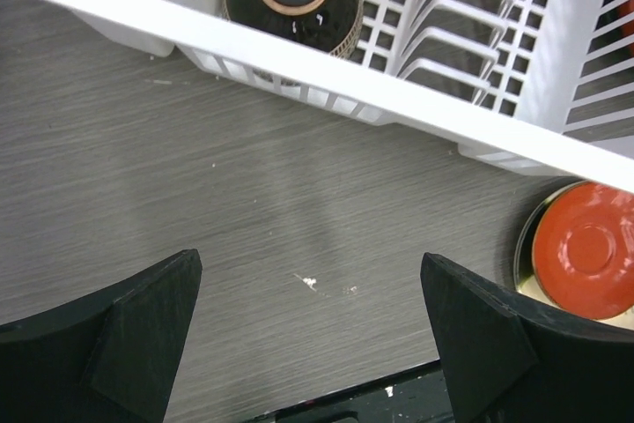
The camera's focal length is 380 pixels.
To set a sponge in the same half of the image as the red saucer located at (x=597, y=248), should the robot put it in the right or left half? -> right
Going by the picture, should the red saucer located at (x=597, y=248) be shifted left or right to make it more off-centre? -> right
